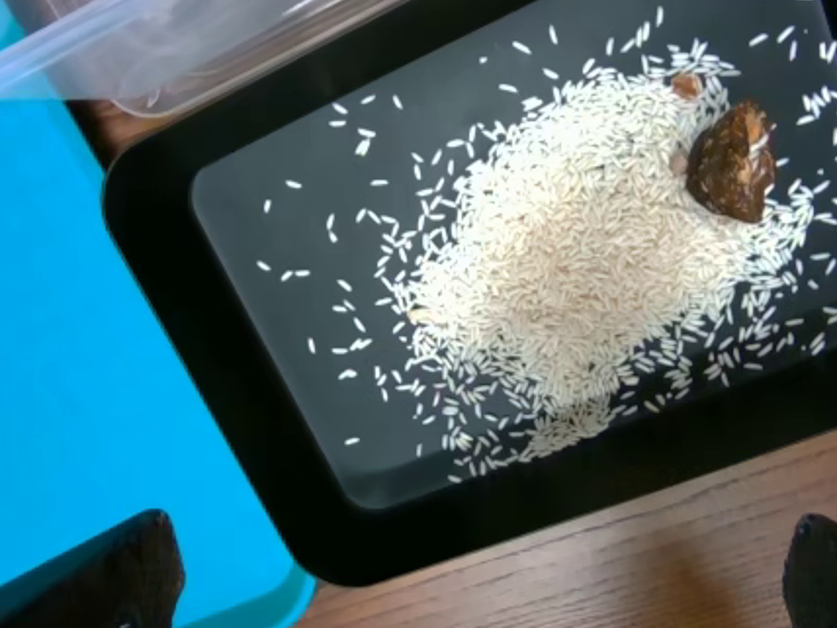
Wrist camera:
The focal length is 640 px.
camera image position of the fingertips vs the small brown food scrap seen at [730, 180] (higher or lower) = lower
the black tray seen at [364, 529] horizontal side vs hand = left
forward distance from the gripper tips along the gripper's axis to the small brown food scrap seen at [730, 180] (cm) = 13
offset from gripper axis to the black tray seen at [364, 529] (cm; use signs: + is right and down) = [-5, 13]
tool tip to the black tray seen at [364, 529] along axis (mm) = 143
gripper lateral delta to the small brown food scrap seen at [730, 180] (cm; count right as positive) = 8
